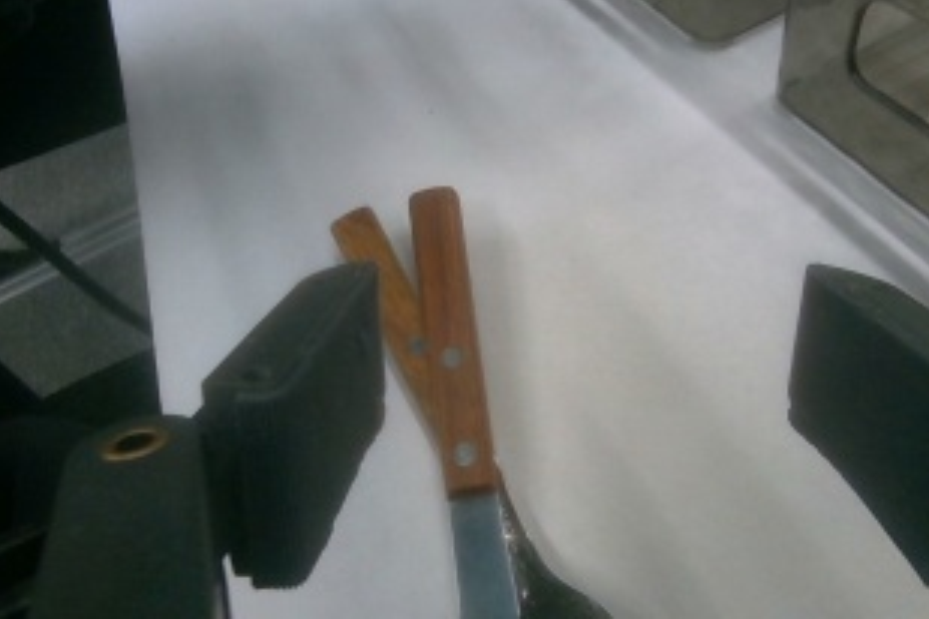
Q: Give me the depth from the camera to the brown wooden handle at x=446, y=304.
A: 0.190 m
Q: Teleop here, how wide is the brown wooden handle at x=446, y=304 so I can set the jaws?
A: 0.014 m
